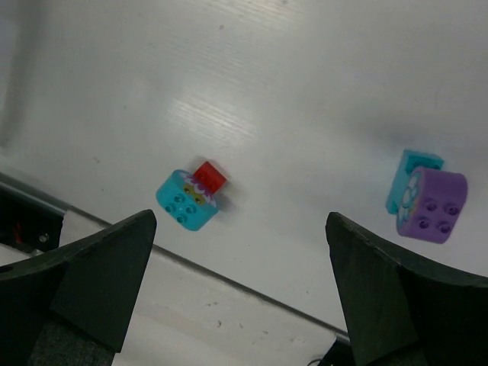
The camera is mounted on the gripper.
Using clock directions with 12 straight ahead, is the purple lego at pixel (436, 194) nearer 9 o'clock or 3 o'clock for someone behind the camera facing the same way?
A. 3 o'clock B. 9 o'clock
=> A. 3 o'clock
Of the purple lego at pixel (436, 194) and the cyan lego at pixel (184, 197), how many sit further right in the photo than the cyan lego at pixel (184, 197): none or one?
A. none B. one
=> B. one
